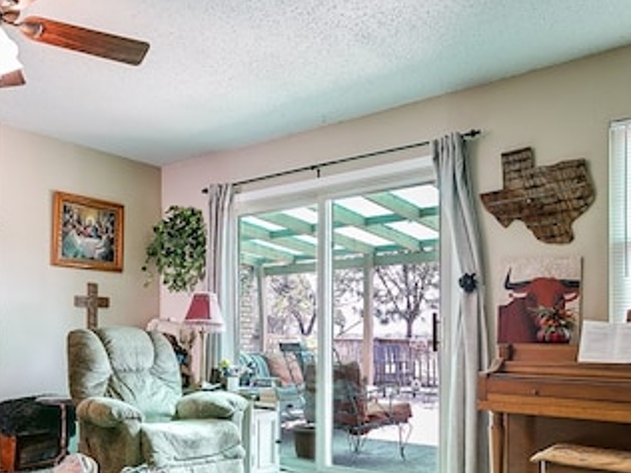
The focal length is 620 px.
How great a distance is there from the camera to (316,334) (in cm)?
476

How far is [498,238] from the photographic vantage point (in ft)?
13.0

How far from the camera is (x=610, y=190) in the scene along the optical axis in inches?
145

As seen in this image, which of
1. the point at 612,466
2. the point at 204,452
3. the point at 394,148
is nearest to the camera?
the point at 612,466

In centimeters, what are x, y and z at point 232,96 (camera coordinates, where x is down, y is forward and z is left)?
(-89, 412, 56)

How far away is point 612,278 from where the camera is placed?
141 inches

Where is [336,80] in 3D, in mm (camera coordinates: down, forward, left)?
(-928, 3978, -98)

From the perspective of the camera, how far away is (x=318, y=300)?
4764 mm

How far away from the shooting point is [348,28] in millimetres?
3331

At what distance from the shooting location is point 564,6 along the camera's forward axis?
10.7 ft

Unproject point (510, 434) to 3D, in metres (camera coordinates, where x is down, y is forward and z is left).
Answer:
(1.11, 3.54, -1.06)

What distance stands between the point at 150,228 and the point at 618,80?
3659mm

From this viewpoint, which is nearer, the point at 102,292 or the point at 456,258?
the point at 456,258

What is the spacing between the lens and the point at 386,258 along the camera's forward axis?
15.1ft

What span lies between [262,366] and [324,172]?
63.8 inches

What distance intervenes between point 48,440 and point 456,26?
373 centimetres

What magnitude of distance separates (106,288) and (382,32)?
3.07 meters

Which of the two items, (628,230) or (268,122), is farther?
(268,122)

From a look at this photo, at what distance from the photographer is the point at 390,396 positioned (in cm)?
453

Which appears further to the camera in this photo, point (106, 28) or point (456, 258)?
point (456, 258)

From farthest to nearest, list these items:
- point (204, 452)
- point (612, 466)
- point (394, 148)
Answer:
point (394, 148)
point (204, 452)
point (612, 466)

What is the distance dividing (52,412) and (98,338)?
0.87 metres

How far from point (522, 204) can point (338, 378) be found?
1.77 m
